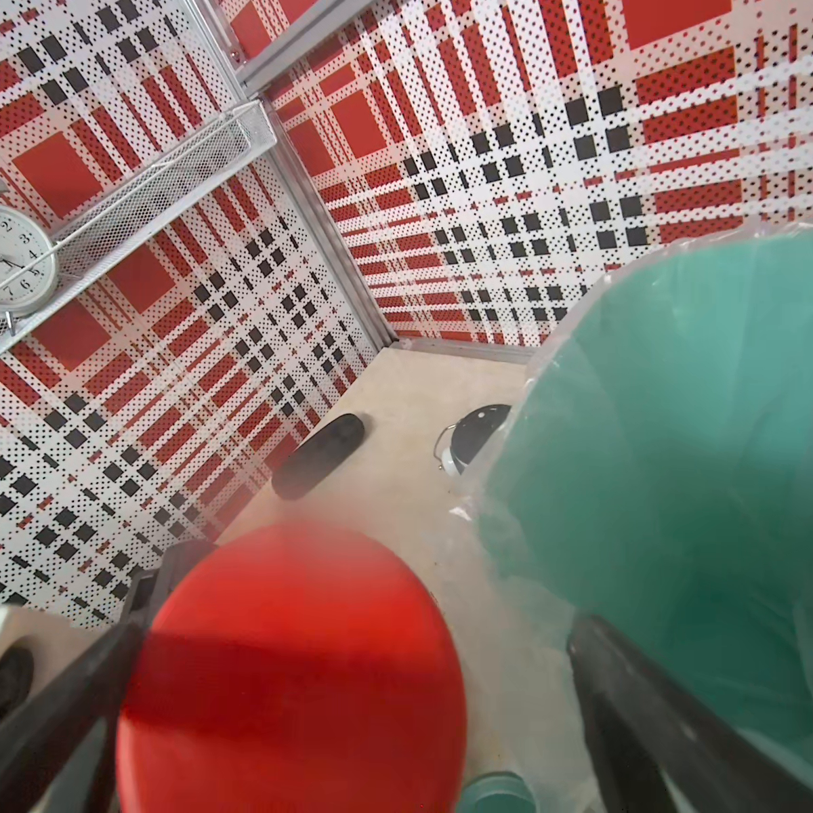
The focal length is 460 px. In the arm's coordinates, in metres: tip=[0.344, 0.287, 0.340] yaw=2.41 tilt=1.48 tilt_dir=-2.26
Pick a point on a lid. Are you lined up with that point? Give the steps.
Lid: at (295, 668)
Going straight down, the gripper lands at: (354, 659)
Error right in the picture ≈ -0.004 m
Error up in the picture ≈ -0.008 m
Picture right, in the arm's axes = (cos(yaw), sin(yaw)) = (cos(2.41), sin(2.41)) = (-0.744, 0.668)
Picture up, in the arm's axes = (-sin(yaw), cos(yaw)) = (-0.668, -0.744)
Move = error right × picture right + error up × picture up = -0.004 × (-0.744, 0.668) + (-0.008) × (-0.668, -0.744) = (0.008, 0.003) m
Goal = tip + move = (0.344, 0.287) + (0.008, 0.003) = (0.352, 0.290) m
Distance to move = √(0.008² + 0.003²) = 0.009 m
Lined up (within 0.02 m)? 0.009 < 0.02, so yes
